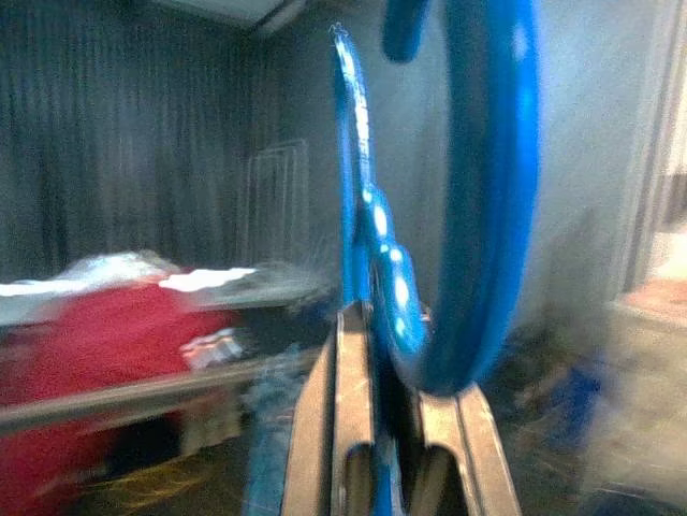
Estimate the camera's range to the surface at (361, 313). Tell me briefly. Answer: Estimated at 8.8 centimetres.
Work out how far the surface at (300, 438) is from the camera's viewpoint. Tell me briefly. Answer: Somewhere near 7.0 centimetres.
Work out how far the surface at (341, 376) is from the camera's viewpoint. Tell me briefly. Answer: Close to 7.5 centimetres.
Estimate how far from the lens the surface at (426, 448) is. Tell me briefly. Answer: Roughly 6.6 centimetres from the viewpoint.
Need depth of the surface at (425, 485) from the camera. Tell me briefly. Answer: Maybe 6.8 centimetres.
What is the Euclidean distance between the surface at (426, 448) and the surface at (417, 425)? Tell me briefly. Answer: Straight line: 0.4 centimetres.
